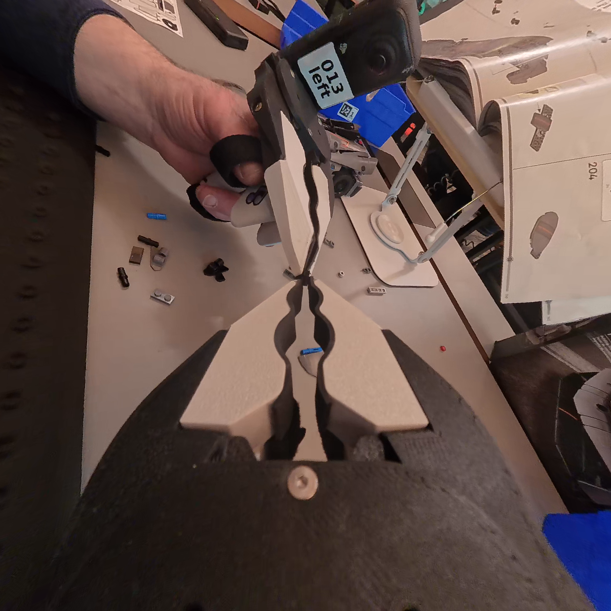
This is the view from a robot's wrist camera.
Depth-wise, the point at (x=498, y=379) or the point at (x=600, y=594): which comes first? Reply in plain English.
The point at (x=600, y=594) is closer.
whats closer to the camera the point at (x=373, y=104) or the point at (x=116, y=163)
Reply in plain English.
The point at (x=116, y=163) is closest.
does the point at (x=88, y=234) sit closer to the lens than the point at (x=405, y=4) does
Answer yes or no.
No.
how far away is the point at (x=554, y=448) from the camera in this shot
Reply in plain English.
It's roughly 35.3 cm from the lens.
